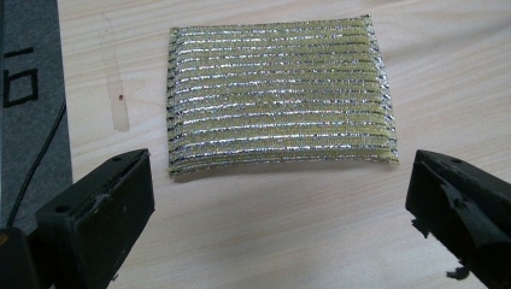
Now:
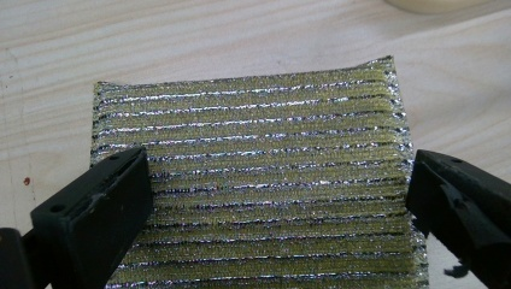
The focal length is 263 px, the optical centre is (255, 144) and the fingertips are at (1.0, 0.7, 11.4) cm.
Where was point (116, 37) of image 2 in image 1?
[181, 5]
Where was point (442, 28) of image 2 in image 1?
[402, 1]
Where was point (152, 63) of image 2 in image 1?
[207, 21]
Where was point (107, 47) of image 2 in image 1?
[175, 11]
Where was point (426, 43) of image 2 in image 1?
[392, 10]
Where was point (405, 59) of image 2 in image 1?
[378, 20]
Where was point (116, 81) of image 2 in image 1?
[186, 27]
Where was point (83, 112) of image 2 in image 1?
[160, 53]
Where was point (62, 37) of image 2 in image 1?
[141, 5]
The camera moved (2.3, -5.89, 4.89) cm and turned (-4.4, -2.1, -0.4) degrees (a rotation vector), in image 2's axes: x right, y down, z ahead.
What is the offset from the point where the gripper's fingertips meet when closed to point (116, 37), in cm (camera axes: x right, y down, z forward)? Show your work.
In image 1: (181, 5)
Lens distortion: small
With the camera's turn undone = (181, 5) rotated by (4.4, 2.1, 0.4) degrees = (189, -21)
Parallax in x = 189 - 116 = 73 px
Pixels from centre = 189 - 255 = -66 px
Depth = (focal length × move right - pixels from centre × move ahead) / parallax = (263 × 2.3 - (-66) × 4.89) / 73 = (604.9 - (-322.74)) / 73 = 927.64 / 73 = 12.7 cm
Right of the camera = (x - centre x) × depth / focal length = (116 - 255) × 12.7 / 263 = -6.7 cm
Down from the camera = (y - centre y) × depth / focal length = (37 - 144) × 12.7 / 263 = -5.2 cm
From the fingertips = (right, down, depth) - fingertips = (-6.7, -5.2, 12.7) - (1.0, 0.7, 11.4) = (-7.7, -5.9, 1.3) cm
Between the fingers? no
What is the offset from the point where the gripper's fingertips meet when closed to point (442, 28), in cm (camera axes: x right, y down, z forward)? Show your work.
In image 1: (402, 1)
Lens distortion: small
With the camera's turn undone = (402, 1) rotated by (4.4, 2.1, 0.4) degrees = (423, -29)
Parallax in y = -29 - 28 = -57 px
Pixels from centre = -29 - 144 = -173 px
Depth = (focal length × move down - pixels from centre × move ahead) / parallax = (263 × (-5.89) - (-173) × 4.89) / (-57) = (-1549.07 - (-845.97)) / (-57) = -703.1 / (-57) = 12.3 cm
Right of the camera ≈ 8.9 cm
Down from the camera ≈ -5.6 cm
From the fingertips = (right, down, depth) - fingertips = (8.9, -5.6, 12.3) - (1.0, 0.7, 11.4) = (7.9, -6.3, 0.9) cm
Between the fingers? no
